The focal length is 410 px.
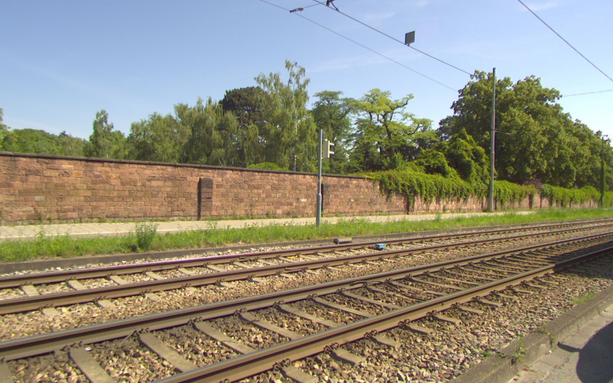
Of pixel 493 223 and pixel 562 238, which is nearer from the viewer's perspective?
pixel 562 238

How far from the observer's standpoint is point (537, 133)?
155 ft

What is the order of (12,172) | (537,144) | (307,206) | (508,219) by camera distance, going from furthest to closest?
(537,144)
(508,219)
(307,206)
(12,172)

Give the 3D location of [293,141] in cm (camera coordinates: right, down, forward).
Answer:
(-124, -446, 3805)

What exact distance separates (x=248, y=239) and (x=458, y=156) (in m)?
26.4

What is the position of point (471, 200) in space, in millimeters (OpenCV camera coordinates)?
(12839, 748, 33289)

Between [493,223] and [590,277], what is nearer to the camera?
[590,277]

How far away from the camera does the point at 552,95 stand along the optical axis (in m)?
57.8

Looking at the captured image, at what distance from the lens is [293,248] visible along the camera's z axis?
990 cm

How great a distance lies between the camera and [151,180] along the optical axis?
14192 mm

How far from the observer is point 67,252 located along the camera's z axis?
729cm

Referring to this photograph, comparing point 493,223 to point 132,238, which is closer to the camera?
point 132,238

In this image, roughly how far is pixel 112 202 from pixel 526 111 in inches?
1878

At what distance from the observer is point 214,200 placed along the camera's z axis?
52.7 feet

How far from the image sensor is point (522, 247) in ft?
39.2

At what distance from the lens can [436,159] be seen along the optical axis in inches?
1207

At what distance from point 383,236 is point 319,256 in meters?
4.64

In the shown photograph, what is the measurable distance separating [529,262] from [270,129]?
107ft

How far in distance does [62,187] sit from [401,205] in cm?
1883

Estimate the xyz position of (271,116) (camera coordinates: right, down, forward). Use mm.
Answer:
(-3439, -6889, 39239)

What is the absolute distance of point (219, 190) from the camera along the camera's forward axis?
53.3 ft

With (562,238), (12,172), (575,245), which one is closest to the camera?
(12,172)

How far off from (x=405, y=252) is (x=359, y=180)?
12.1 metres
